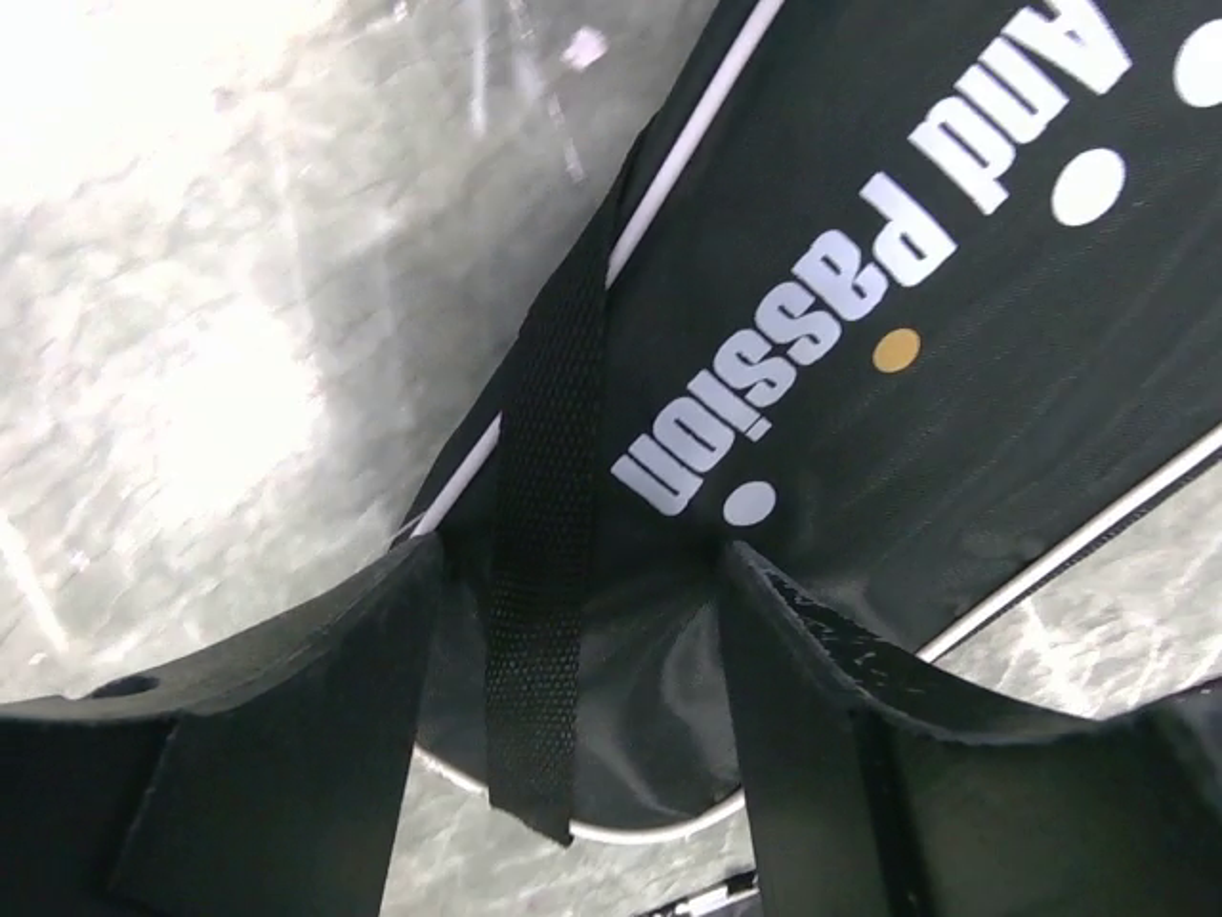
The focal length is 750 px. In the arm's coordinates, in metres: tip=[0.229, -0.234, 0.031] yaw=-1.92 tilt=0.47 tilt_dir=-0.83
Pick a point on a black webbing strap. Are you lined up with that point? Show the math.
Black webbing strap: pixel (554, 383)
Where the gripper would land: (578, 552)
Offset right in the picture ≈ -0.005 m
Offset up in the picture ≈ 0.038 m
Picture right, in the arm's axes = (cos(yaw), sin(yaw)) = (cos(-1.92), sin(-1.92)) = (-0.342, -0.940)
Picture up, in the arm's axes = (-sin(yaw), cos(yaw)) = (0.940, -0.342)
Move = offset right * picture right + offset up * picture up = -0.005 * (-0.342, -0.940) + 0.038 * (0.940, -0.342) = (0.037, -0.008) m
Goal = tip + move = (0.229, -0.234) + (0.037, -0.008) = (0.266, -0.242) m
Distance to move = sqrt(0.037^2 + (-0.008)^2) = 0.038 m
Lined up (within 0.02 m)? 0.038 >= 0.02, so no
